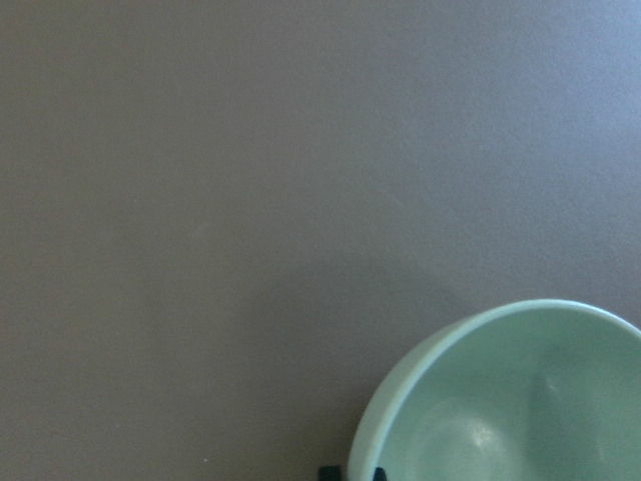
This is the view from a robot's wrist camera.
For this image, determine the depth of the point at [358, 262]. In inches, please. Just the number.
7.6

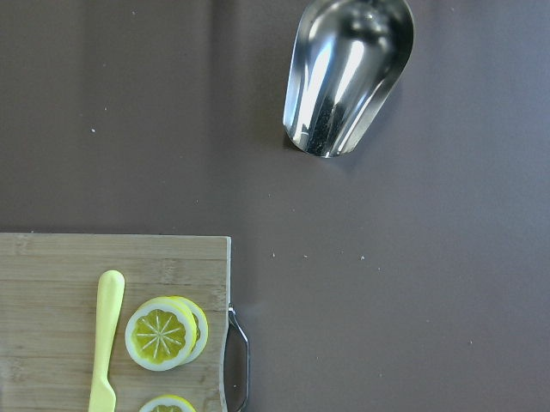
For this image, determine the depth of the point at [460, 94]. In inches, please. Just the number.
14.4

